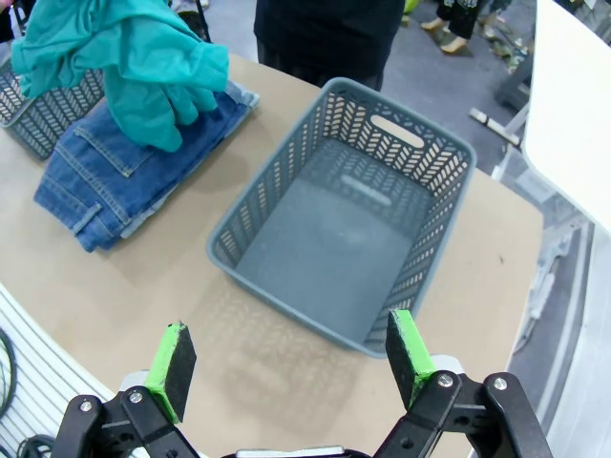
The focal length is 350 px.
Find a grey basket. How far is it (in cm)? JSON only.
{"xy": [336, 234], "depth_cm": 49.2}
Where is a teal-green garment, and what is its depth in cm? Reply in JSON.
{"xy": [162, 72], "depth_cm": 26.8}
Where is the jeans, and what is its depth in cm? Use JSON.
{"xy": [105, 181], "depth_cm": 41.8}
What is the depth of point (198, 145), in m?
0.472
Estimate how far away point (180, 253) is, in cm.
46.7
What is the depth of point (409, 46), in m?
1.958
